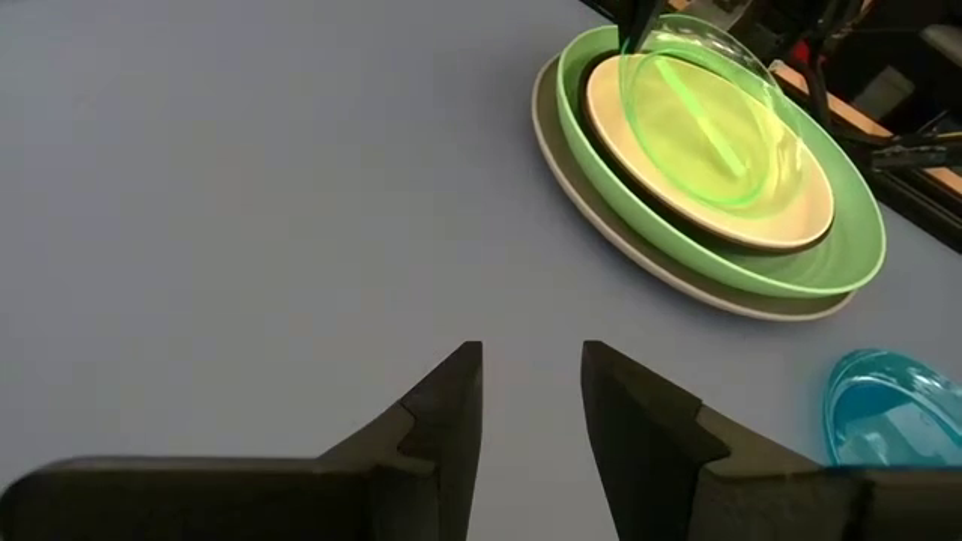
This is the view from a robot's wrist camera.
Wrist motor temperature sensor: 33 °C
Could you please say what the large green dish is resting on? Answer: A greyish-brown plate
Depth to the light green plate at pixel (842, 257), please. Answer: 31.4 centimetres.
In the direction the fingers point, how far is the spot at pixel (803, 215) ahead of the jaws? Answer: 21.8 centimetres.
find the forward offset of the spot at pixel (603, 226) from the fingertips along the gripper's pointing direction Answer: 17.3 centimetres.
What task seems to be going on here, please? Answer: Stacking or unstacking dishes
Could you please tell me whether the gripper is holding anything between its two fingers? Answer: No, there is nothing between the gripper's fingers.
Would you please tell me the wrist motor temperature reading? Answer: The wrist motor temperature reading is 33 °C.
